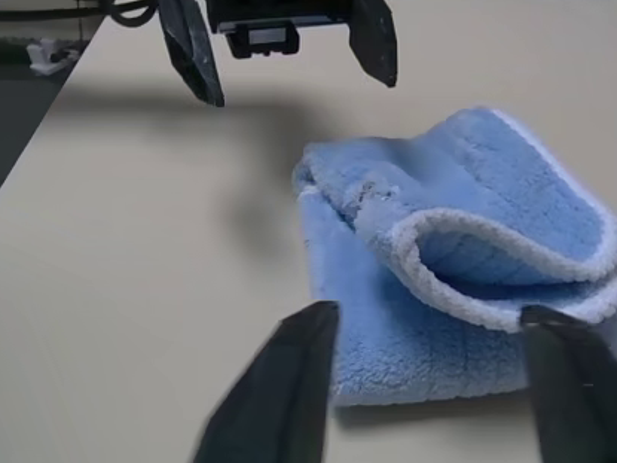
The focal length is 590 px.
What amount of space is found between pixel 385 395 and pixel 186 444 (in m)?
0.077

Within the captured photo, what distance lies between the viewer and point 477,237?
223mm

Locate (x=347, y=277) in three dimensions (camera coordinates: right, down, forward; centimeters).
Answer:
(1.7, 2.0, 25.7)

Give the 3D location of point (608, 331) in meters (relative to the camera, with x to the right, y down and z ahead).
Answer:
(0.125, 0.041, 0.230)

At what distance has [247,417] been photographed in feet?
0.281

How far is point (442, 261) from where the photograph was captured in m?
0.232

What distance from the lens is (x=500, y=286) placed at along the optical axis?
0.237 metres

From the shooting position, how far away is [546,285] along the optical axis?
9.24 inches

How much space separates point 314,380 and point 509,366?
154 mm

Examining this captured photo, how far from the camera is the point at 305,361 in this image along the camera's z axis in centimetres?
9.8

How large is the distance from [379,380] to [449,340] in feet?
0.114

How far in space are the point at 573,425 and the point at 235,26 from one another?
11.37 inches

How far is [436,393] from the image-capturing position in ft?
0.742

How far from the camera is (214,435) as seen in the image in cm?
8.3

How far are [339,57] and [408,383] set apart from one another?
0.367 m

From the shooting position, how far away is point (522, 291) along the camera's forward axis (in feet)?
0.770

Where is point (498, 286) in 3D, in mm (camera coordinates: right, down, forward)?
(80, 23, 238)

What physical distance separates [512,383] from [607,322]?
0.153 feet
